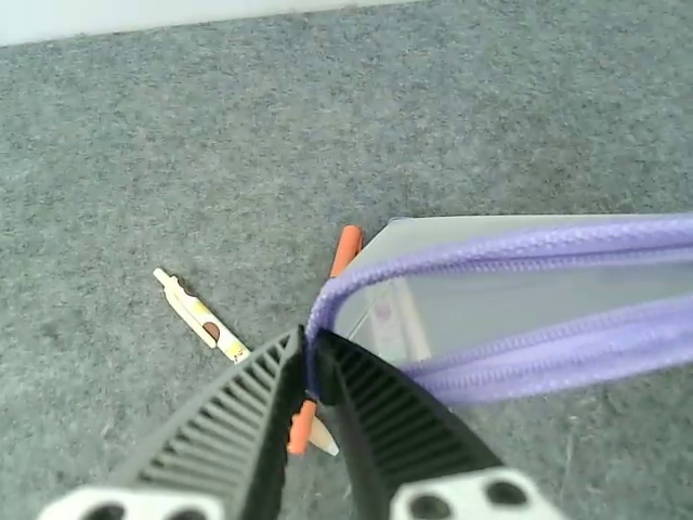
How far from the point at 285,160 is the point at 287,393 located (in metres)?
0.254

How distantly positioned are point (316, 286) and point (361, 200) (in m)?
0.070

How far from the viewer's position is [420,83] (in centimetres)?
38.4

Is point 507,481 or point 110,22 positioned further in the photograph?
point 110,22

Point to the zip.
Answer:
[487, 260]

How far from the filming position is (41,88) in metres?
0.340

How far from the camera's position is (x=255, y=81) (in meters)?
0.365

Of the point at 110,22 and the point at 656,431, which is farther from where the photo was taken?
the point at 110,22

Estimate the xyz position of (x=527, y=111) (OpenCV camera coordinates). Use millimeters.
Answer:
(143, -117, 383)

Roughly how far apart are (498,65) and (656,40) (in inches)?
6.41

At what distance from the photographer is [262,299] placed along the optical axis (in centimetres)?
29.2

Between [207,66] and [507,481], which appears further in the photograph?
[207,66]

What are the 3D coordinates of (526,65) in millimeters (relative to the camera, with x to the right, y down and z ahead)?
(150, -161, 404)

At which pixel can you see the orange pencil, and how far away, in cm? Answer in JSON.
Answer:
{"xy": [347, 247], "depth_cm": 30.3}

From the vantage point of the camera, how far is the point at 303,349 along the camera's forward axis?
12.1 cm

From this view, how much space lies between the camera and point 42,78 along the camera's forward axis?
343 mm

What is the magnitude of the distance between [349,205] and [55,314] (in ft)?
0.610

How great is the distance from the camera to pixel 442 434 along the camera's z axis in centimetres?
8.7

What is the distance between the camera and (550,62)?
40.9cm
